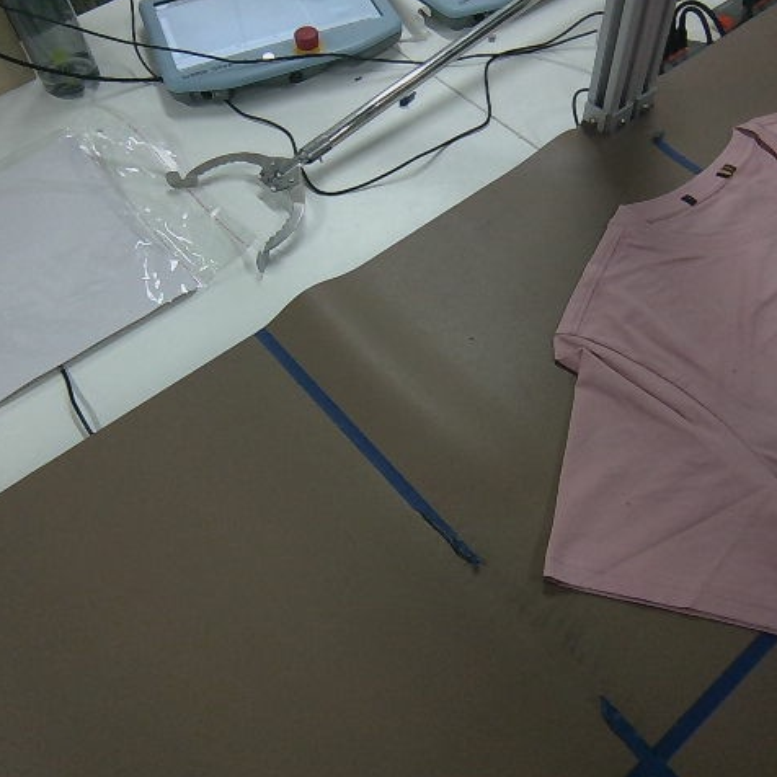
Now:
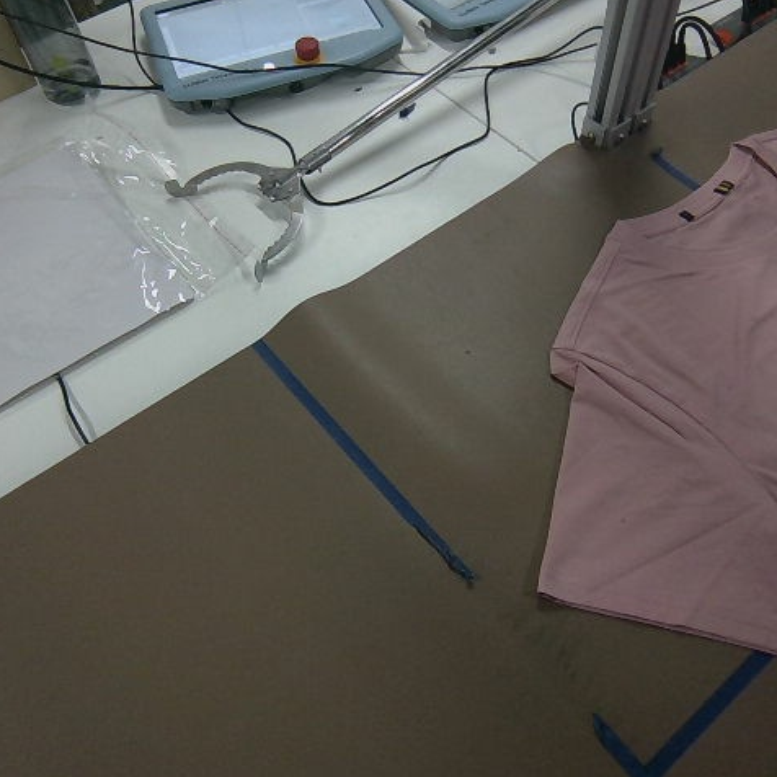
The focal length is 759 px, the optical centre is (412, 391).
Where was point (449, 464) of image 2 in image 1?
[454, 450]
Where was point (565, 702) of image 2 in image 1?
[572, 685]
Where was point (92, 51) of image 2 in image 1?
[91, 43]
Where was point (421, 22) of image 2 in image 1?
[421, 10]
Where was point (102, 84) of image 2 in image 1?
[101, 76]
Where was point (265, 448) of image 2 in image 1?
[269, 436]
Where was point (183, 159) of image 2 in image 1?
[184, 150]
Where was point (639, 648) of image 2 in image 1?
[645, 631]
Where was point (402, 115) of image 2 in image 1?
[402, 103]
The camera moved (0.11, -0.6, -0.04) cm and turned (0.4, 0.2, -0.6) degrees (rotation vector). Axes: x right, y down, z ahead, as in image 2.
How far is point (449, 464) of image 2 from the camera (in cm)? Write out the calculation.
In image 1: (454, 450)
Lens distortion: small
Without the rotation = (454, 450) rotated by (-0.4, -0.2, 0.6) degrees = (451, 456)
Parallax in y = 456 − 464 = -8 px, too small to triangulate
Depth by eye ≈ 53.9 cm
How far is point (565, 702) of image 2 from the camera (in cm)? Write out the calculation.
In image 1: (572, 685)
Lens distortion: small
Without the rotation = (572, 685) rotated by (-0.4, -0.2, 0.6) degrees = (567, 693)
Parallax in y = 693 − 702 = -9 px, too small to triangulate
Depth by eye ≈ 45.1 cm
